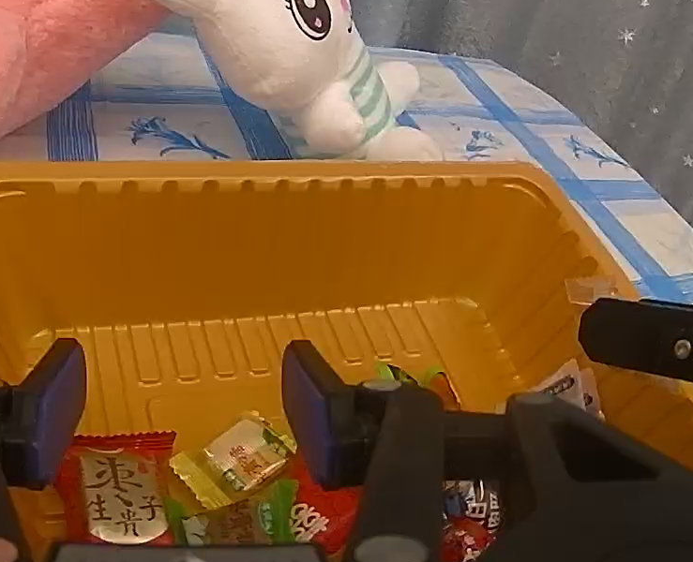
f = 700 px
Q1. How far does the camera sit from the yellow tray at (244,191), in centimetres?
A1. 26.1

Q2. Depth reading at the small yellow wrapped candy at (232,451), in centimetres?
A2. 23.2

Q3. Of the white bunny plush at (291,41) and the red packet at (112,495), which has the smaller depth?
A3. red packet

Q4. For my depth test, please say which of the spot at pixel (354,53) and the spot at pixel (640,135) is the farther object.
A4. spot at pixel (640,135)

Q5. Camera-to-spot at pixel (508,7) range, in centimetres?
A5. 70.0

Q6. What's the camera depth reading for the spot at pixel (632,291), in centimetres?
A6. 28.6

